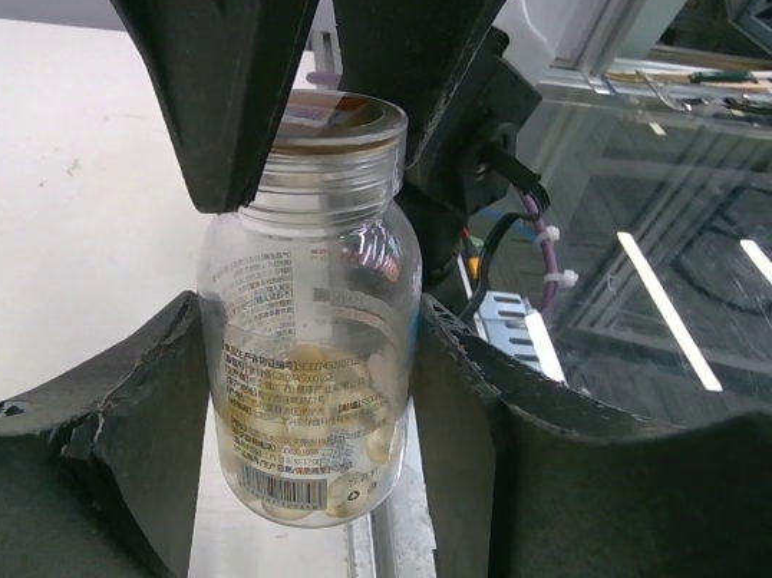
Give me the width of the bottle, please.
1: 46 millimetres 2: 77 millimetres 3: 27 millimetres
1
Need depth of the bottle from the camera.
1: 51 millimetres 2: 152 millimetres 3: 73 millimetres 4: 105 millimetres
4
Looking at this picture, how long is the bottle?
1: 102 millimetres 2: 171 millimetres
1
